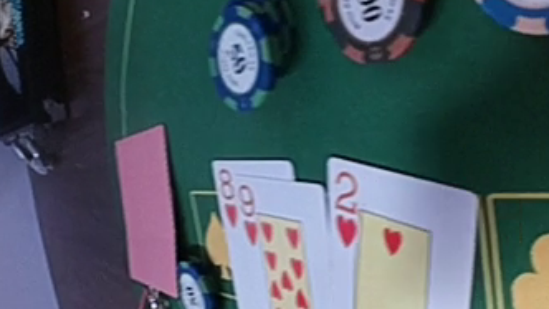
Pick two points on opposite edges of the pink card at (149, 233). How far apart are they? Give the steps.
Physical size ≈ 9.4 cm
Edges: (140, 134), (155, 287)
Size in pixels = √((155 - 140)² + (287 - 134)²) = 154 px
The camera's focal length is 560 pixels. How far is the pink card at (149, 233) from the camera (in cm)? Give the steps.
Depth = focal length × physical size / size in pixels = 560 × 9.4 / 154 = 34.2 cm
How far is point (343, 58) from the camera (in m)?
0.186
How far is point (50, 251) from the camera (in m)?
0.639
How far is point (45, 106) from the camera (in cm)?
44.4
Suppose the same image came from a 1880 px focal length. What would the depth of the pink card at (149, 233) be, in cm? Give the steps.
Depth = focal length × physical size / size in pixels = 1880 × 9.4 / 154 = 114.8 cm
